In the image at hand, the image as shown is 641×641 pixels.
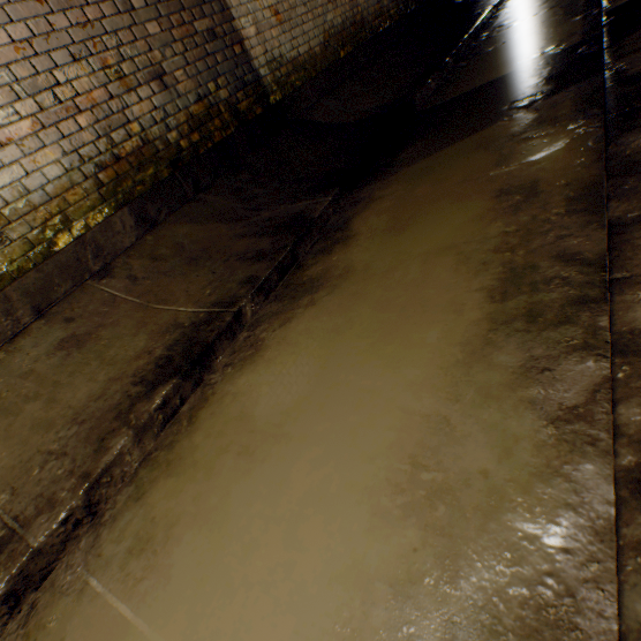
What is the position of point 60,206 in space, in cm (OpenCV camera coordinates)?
(-184, -80, 274)

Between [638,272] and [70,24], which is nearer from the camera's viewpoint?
[638,272]

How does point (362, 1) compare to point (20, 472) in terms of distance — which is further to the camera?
point (362, 1)

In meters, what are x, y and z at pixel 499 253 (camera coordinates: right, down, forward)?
(0.77, -0.28, 1.56)

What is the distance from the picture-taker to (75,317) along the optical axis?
8.01ft

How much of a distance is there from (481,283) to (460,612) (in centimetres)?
112

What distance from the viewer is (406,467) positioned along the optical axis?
101cm

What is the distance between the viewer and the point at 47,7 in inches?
108

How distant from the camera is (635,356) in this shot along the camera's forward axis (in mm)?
819

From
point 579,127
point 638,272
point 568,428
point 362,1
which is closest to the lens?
point 568,428

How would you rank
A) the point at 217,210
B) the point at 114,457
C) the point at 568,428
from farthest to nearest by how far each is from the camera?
the point at 217,210
the point at 114,457
the point at 568,428

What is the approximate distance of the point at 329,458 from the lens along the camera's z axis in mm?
1159

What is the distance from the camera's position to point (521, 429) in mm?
942

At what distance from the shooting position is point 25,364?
2202 millimetres

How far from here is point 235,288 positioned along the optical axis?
226 cm

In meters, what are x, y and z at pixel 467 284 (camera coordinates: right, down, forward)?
(0.61, -0.14, 1.50)

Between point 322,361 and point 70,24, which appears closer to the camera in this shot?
point 322,361

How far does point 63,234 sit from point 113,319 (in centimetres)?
86

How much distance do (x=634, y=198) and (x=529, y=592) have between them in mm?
1268

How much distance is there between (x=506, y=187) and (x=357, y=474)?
1.71 metres

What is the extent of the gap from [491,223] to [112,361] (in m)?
2.15

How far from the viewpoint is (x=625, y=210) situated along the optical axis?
47.5 inches

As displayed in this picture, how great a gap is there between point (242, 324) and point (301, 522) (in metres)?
1.26
